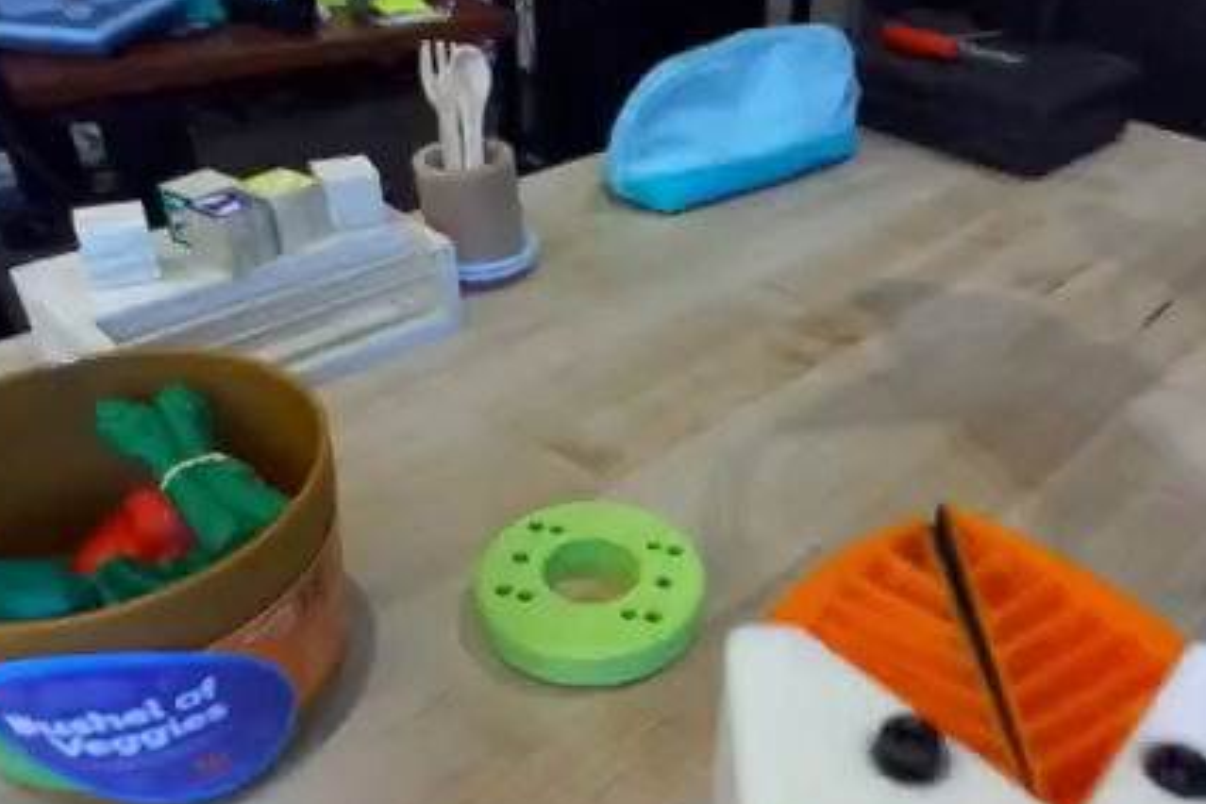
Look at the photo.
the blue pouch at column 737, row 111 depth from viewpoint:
72.4 cm
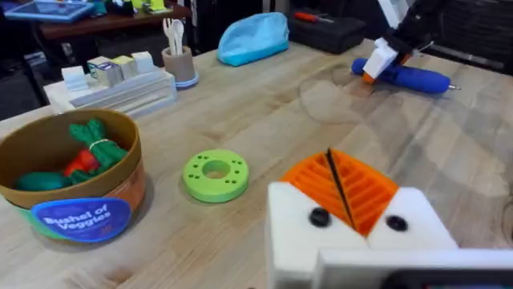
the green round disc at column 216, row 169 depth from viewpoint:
41.2 cm
